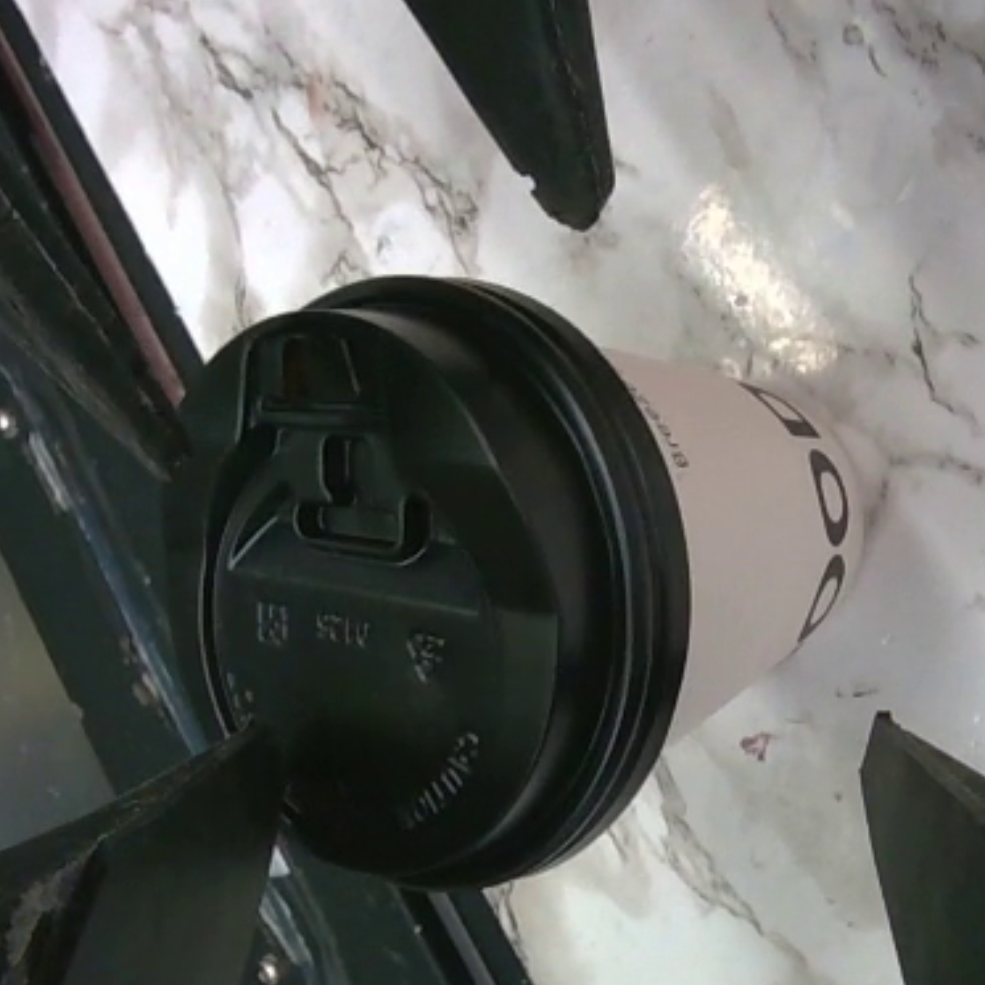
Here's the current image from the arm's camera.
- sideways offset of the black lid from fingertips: left: 2 centimeters
